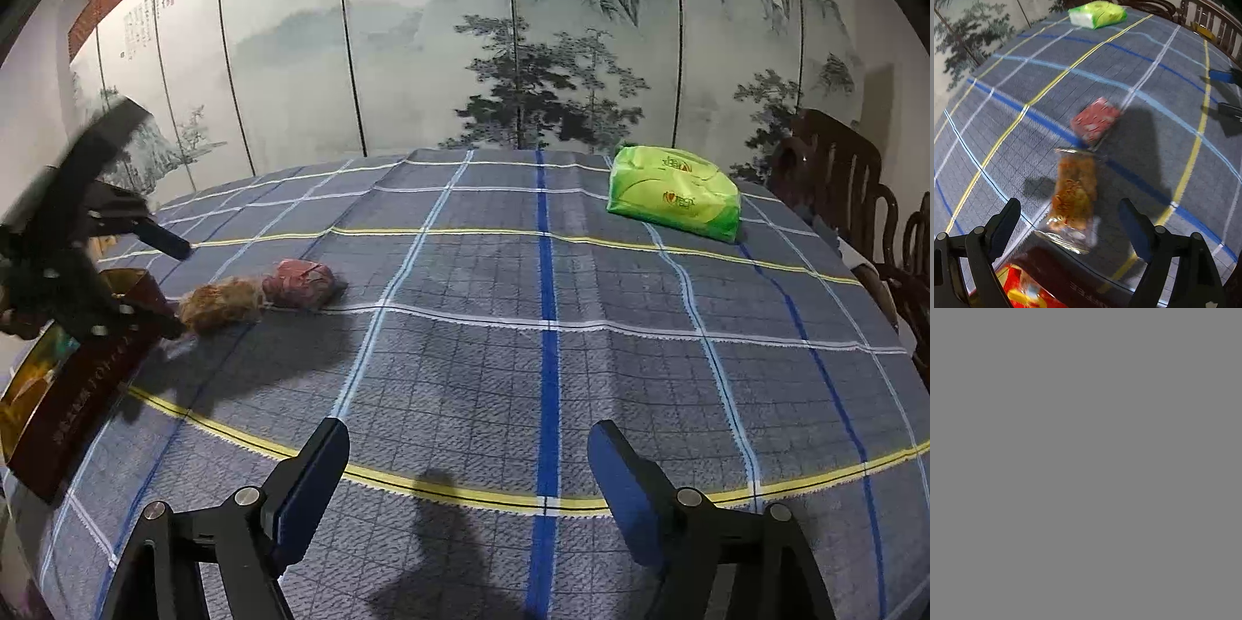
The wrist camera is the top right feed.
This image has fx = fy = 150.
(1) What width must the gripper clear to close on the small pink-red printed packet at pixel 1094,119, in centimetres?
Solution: Somewhere near 3.2 centimetres.
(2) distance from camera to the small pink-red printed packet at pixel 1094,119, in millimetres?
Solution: Looks like 139 millimetres.
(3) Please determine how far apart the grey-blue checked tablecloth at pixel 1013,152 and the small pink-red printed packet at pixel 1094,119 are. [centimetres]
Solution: Approximately 10.8 centimetres.
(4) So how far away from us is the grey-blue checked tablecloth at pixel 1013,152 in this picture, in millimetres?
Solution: I'd estimate 177 millimetres.
